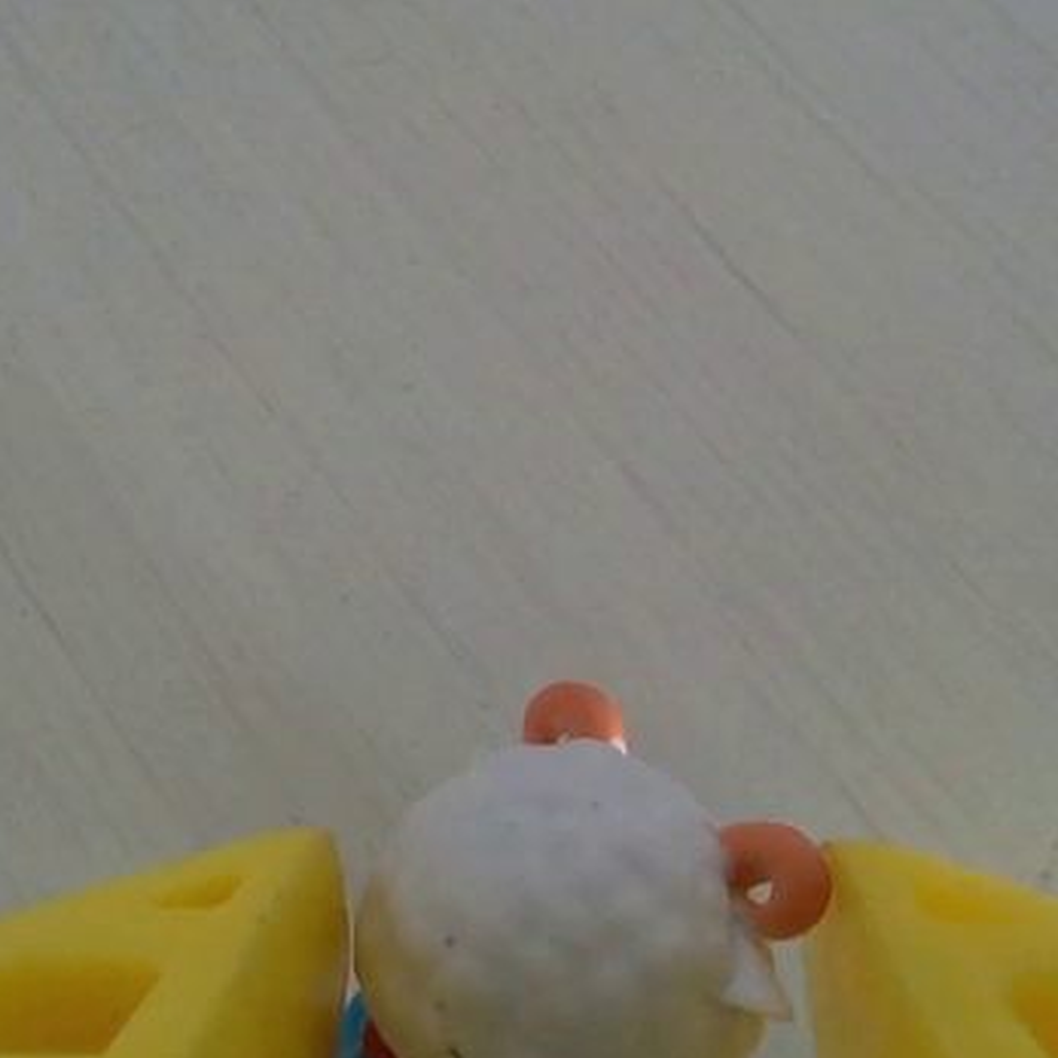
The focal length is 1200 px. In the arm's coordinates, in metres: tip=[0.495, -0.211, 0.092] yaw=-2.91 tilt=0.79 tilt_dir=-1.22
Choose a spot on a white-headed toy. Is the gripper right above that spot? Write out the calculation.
White-headed toy: at (568, 946)
Spot straight below the gripper: (581, 900)
Offset right in the picture: about 0.002 m
Offset up in the picture: about -0.001 m
Picture right, in the arm's axes = (cos(yaw), sin(yaw)) = (cos(-2.91), sin(-2.91)) = (-0.973, -0.230)
Picture up, in the arm's axes = (-sin(yaw), cos(yaw)) = (0.230, -0.973)
Move = offset right * picture right + offset up * picture up = 0.002 * (-0.973, -0.230) + (-0.001) * (0.230, -0.973) = (-0.002, 0.001) m
New position = tip + move = (0.495, -0.211) + (-0.002, 0.001) = (0.493, -0.210) m
Length of the move = sqrt((-0.002)^2 + 0.001^2) = 0.002 m
Lined up (within 0.02 m)? 0.002 < 0.02, so yes
